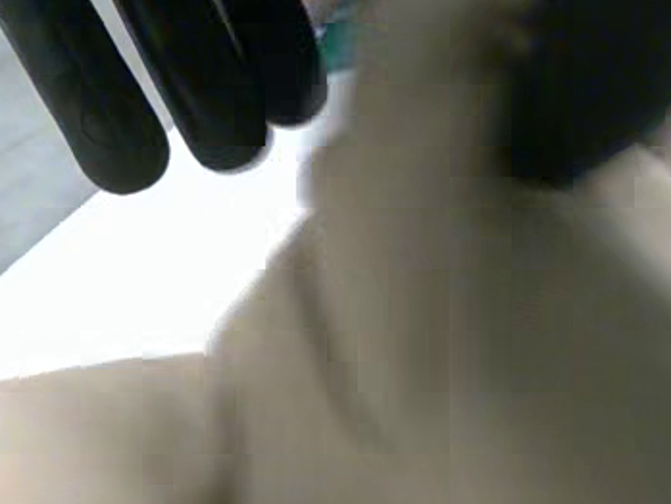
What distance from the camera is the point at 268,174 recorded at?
52.7 centimetres

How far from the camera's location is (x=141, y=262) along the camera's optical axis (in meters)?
0.510

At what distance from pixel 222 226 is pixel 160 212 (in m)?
0.114

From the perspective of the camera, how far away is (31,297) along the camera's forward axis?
1.893 ft

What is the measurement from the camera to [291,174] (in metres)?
0.500

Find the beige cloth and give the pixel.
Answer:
(481,447)

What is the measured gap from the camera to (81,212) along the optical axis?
72.1cm

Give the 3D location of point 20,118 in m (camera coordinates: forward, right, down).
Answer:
(0.704, -0.300, -0.127)

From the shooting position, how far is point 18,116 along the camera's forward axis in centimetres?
70.3

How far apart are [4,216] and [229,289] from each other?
0.383 metres

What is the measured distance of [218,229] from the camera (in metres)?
0.486

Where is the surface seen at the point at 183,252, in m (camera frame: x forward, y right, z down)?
(0.482, -0.097, 0.000)

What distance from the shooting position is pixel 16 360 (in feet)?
1.568
